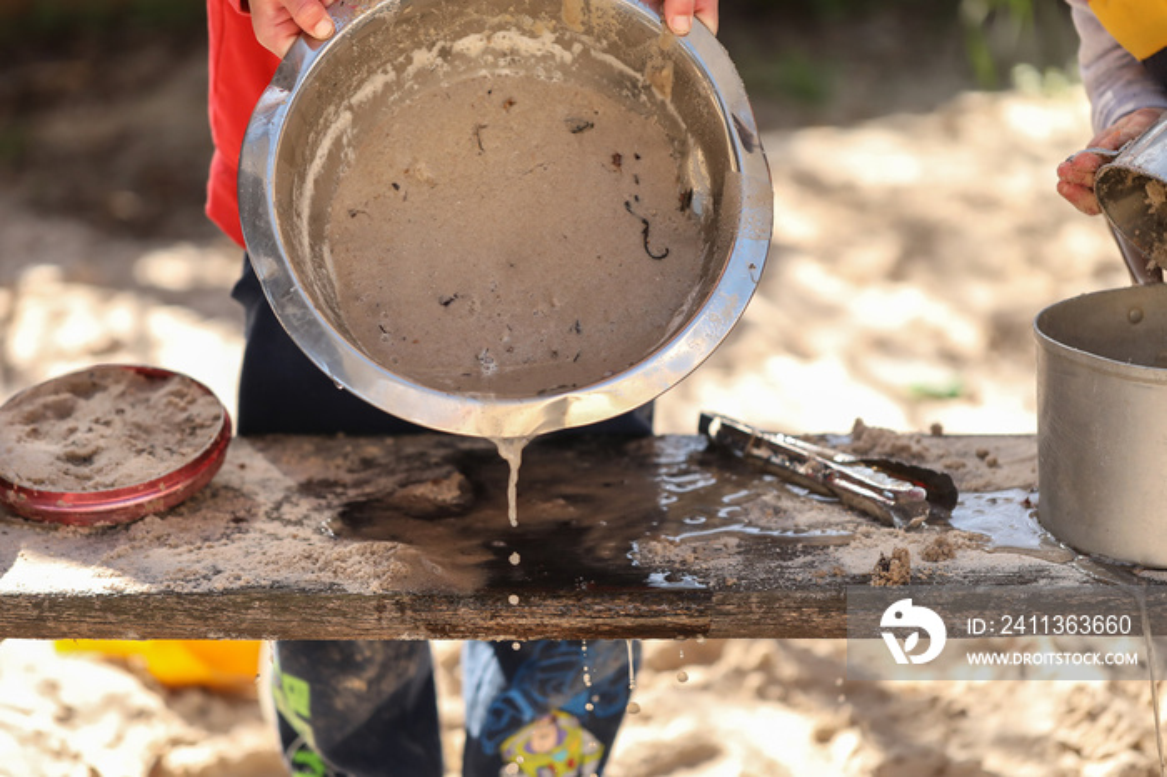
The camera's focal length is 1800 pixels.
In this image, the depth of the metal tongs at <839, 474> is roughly 115.0 cm.
